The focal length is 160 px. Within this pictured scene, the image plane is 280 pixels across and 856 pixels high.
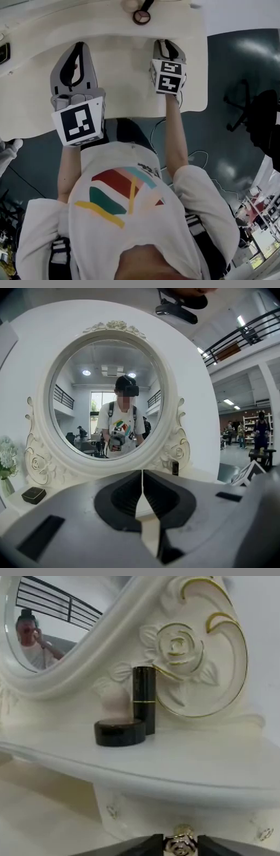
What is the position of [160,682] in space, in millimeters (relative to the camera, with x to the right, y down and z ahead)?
(25, -42, 204)

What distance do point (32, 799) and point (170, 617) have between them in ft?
1.061

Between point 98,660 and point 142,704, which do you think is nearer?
point 142,704

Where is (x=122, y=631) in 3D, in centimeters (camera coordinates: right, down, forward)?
(-2.6, -11.4, 21.7)

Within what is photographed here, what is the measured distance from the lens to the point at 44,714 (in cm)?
31.2

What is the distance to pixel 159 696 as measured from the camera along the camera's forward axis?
8.25 inches

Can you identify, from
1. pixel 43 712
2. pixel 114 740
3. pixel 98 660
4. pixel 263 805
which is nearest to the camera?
pixel 263 805

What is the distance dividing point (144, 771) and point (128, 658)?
0.178m

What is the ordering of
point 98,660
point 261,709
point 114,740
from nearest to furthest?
point 114,740
point 261,709
point 98,660

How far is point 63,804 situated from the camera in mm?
202

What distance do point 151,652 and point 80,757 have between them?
0.157 meters

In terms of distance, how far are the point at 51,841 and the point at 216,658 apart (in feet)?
0.920

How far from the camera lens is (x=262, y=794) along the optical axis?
0.199ft

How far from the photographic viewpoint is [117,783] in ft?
0.308

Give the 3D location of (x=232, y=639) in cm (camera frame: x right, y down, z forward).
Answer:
(10.3, -9.8, 17.0)

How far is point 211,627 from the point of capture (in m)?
0.182

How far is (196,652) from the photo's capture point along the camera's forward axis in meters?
0.176

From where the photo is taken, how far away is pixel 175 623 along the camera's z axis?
0.625 ft

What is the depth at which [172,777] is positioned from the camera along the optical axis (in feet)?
0.275

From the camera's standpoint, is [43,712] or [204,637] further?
[43,712]

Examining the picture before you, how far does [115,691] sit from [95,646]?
85 millimetres

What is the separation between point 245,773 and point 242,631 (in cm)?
16.7

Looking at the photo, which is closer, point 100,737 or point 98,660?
point 100,737
